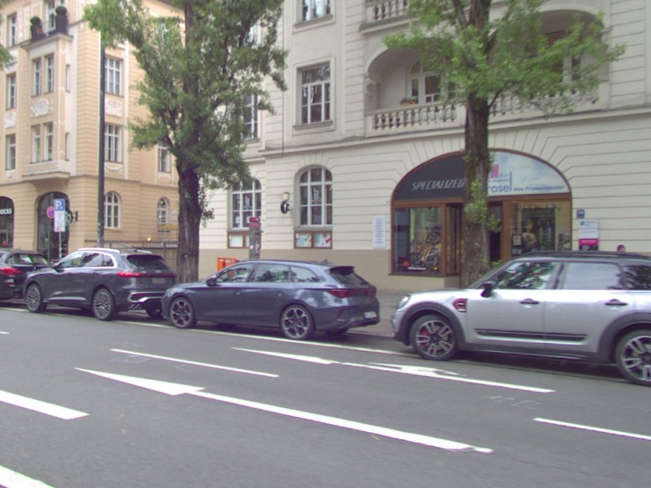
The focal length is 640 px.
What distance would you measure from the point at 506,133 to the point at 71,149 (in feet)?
79.6

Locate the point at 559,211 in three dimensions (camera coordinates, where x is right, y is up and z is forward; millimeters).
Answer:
(7285, 1022, 22168)

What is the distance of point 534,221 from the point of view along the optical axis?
22.3m

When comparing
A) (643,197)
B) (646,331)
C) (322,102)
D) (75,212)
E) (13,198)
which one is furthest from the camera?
(13,198)

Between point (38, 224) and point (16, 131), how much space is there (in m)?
6.20

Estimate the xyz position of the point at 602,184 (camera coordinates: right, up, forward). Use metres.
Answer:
(7.81, 1.69, 20.27)

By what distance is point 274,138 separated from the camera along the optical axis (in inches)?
1023

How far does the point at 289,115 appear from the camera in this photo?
25.7 metres

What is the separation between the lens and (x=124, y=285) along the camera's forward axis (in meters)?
13.6

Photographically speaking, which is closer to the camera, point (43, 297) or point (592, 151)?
point (43, 297)

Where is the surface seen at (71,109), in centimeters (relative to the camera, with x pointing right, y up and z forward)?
(-1467, 765, 3503)

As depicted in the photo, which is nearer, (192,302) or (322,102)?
(192,302)

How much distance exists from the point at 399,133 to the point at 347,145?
212 centimetres

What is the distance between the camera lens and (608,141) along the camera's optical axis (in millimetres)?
20177

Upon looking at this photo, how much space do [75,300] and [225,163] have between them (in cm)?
662

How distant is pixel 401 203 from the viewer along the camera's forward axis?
76.7 feet

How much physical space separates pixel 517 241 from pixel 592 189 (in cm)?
279

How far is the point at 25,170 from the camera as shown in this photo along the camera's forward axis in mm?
36090

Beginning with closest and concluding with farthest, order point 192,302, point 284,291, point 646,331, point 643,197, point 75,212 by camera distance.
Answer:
point 646,331 < point 284,291 < point 192,302 < point 643,197 < point 75,212

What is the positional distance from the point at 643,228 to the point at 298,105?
1241 cm

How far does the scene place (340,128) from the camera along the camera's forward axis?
80.8ft

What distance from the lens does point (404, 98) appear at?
23.3m

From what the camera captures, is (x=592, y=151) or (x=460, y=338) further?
(x=592, y=151)
